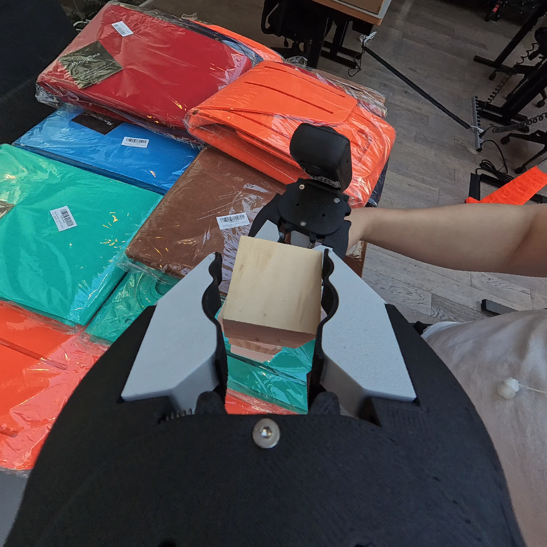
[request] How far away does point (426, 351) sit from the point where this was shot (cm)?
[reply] Approx. 7.3cm.
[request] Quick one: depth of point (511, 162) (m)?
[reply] Approx. 2.218m.
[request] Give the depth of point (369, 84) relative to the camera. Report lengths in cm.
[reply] Approx. 242.6cm.
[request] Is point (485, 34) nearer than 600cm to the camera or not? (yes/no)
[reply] Yes.
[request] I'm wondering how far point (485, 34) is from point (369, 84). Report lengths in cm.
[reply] Approx. 268.6cm.
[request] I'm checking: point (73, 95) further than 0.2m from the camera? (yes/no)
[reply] Yes.
